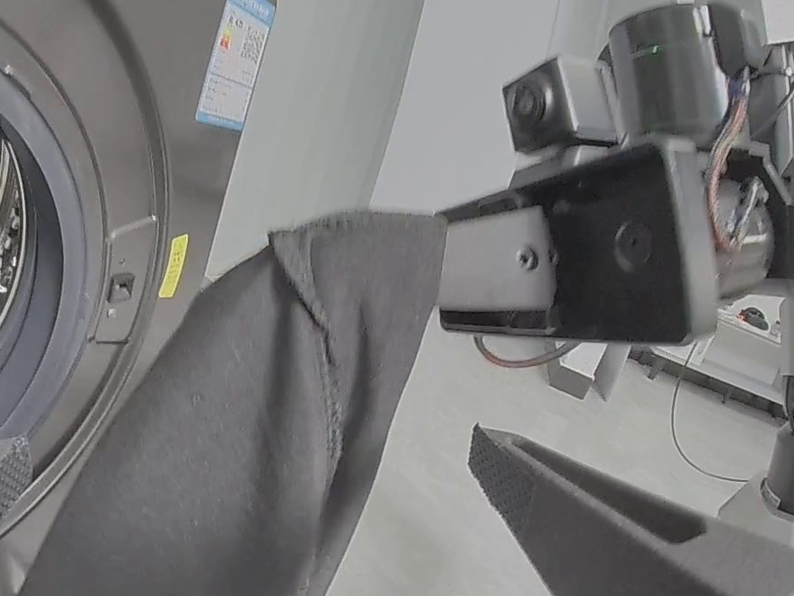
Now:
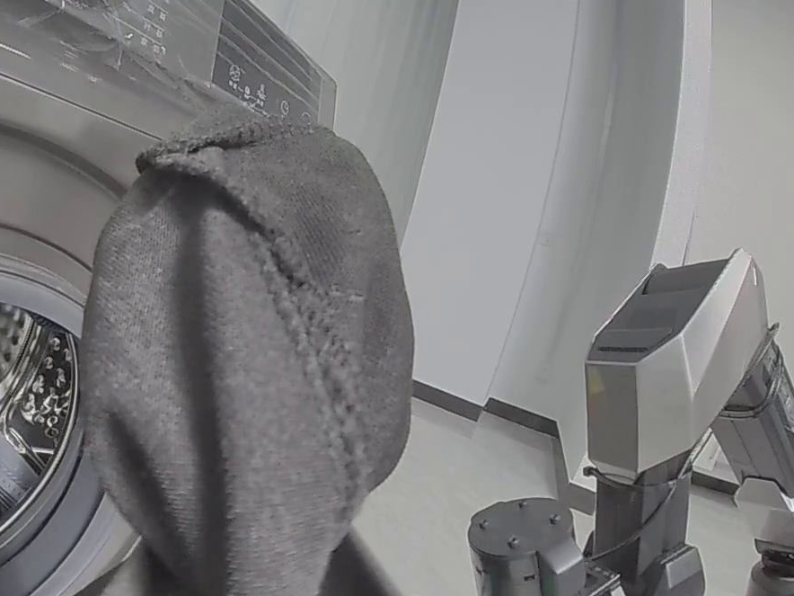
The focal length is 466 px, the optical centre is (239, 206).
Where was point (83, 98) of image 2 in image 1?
out of view
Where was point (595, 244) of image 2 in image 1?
hidden
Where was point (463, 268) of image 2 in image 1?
[454, 152]
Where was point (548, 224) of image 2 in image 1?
hidden
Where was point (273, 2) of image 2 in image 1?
out of view
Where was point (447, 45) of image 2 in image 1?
out of view
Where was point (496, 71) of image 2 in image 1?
out of view
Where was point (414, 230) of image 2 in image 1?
[405, 113]
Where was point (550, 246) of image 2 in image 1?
hidden
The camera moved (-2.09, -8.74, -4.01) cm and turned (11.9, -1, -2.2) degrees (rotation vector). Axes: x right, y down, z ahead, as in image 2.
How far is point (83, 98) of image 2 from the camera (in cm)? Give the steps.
In image 1: out of view, so can't triangulate
Estimated depth ≈ 23.7 cm
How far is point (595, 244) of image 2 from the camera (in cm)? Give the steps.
In image 1: hidden, so can't triangulate
Estimated depth ≈ 204.5 cm
